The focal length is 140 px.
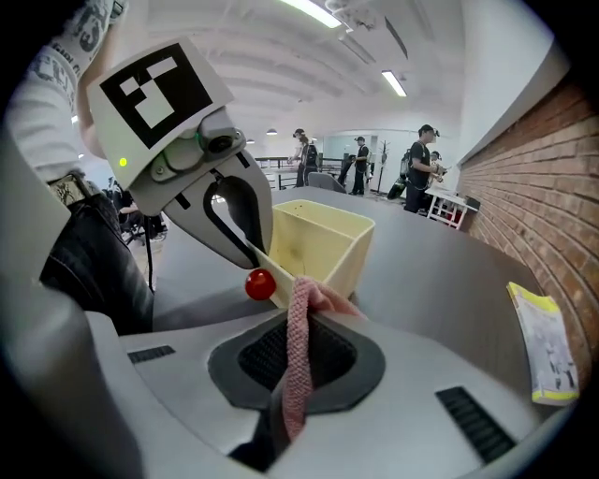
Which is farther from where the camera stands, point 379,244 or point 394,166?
point 394,166

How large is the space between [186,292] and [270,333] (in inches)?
7.95

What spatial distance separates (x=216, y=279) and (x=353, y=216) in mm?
235

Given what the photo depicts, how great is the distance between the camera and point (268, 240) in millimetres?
147

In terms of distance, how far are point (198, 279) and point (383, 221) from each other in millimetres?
513

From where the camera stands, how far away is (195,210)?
9.5cm

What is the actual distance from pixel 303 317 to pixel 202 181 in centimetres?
12.7

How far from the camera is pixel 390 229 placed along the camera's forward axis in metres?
0.37

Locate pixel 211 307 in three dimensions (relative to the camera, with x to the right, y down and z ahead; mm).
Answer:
(-124, 98, 163)

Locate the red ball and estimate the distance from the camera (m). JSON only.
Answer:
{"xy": [260, 283], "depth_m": 0.119}

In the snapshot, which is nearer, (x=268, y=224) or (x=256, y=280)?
(x=256, y=280)

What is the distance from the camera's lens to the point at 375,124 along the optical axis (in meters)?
3.63

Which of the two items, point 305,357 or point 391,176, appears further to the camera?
point 391,176

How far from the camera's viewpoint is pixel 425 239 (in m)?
0.32

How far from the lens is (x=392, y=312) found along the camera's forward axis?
0.509 ft

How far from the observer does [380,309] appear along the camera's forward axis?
16.1 centimetres

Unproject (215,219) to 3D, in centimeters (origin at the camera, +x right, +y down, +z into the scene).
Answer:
(-7.5, -1.5, 11.1)

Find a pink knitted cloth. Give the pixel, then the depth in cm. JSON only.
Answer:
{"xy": [299, 347], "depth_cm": 7.6}

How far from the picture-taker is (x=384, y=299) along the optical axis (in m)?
0.17
